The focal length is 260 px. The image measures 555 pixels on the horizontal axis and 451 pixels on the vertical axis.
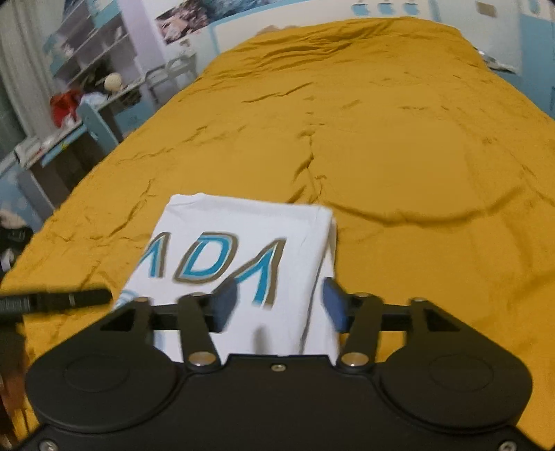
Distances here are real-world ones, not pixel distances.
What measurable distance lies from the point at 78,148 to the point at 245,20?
1806mm

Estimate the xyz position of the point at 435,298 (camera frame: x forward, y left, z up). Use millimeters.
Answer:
(181, -132, -62)

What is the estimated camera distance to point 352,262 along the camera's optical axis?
9.34 inches

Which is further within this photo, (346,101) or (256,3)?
(256,3)

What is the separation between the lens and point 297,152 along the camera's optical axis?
415 mm

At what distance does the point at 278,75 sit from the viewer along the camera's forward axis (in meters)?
0.98

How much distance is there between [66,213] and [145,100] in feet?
4.17

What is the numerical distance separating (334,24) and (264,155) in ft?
3.73

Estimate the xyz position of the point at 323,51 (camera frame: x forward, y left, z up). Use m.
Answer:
(1.038, -0.220, 0.841)

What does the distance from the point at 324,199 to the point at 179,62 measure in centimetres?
164.3

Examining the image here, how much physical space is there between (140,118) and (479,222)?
1915 millimetres

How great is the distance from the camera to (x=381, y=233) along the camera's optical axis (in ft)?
0.83

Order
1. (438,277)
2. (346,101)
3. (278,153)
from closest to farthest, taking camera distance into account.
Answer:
(438,277), (278,153), (346,101)

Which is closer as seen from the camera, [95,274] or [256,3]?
[95,274]

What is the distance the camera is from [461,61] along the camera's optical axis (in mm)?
729

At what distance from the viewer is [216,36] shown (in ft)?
4.53

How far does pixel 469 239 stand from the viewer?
0.684 ft

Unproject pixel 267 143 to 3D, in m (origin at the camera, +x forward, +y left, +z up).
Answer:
(0.473, 0.020, 0.155)

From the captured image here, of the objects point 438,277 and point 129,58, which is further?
point 129,58

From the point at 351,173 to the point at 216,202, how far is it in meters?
0.18

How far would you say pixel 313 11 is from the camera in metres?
1.16

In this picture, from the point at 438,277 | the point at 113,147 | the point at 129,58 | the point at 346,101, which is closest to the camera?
the point at 438,277

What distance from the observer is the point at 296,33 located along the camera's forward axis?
1.08 metres
